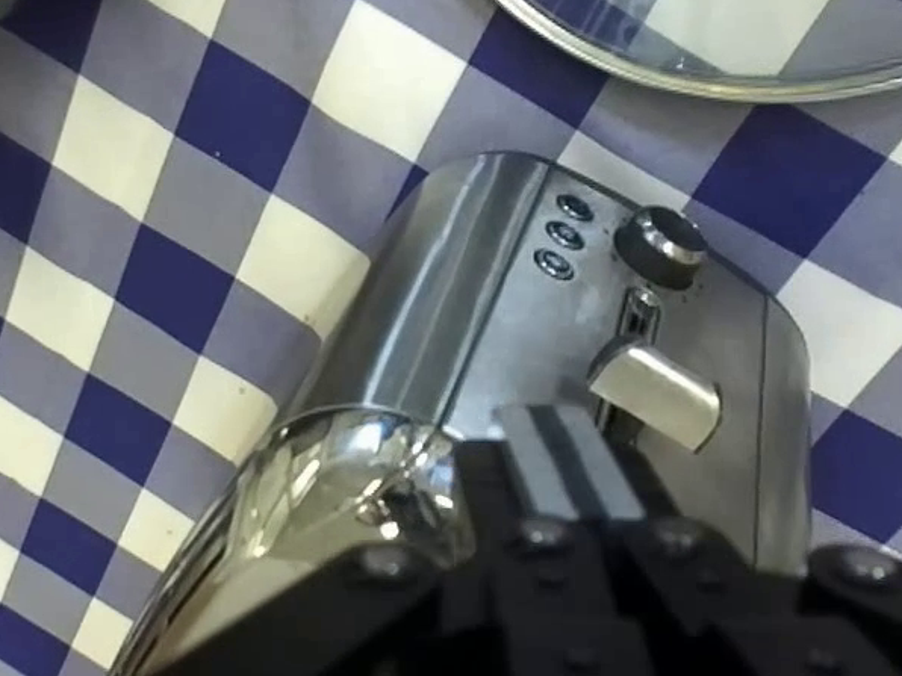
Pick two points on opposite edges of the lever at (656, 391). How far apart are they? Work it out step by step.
True size: about 3.0 cm
Endpoints: (598, 357), (717, 426)
Apparent size = sqrt((717 - 598)^2 + (426 - 357)^2) = 138 px
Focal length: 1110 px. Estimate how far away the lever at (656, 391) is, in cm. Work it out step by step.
Distance = focal length * true size / apparent size = 1110 * 3.0 / 138 = 24.1 cm
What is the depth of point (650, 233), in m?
0.333
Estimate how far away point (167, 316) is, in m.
0.469
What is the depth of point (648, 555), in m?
0.127
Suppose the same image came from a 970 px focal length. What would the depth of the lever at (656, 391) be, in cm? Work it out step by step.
Distance = focal length * true size / apparent size = 970 * 3.0 / 138 = 21.1 cm
